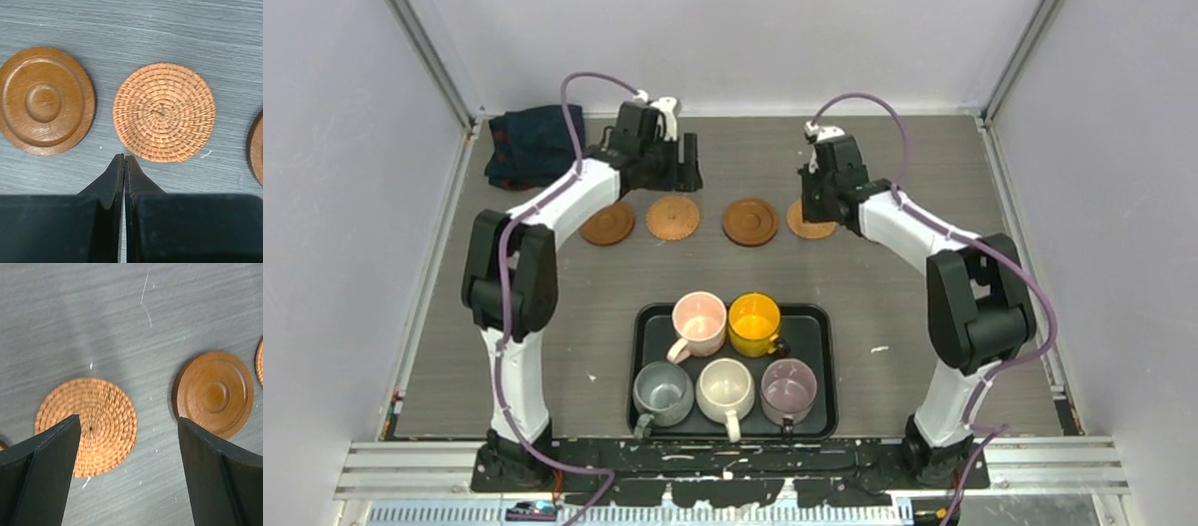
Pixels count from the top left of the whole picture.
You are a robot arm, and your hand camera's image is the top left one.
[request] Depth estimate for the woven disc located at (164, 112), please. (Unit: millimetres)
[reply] 210 mm.
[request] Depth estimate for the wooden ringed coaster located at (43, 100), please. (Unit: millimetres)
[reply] 223 mm.
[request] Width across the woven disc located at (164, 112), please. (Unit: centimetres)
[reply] 9.9 cm.
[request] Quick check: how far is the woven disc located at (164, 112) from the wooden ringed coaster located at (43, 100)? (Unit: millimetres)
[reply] 123 mm.
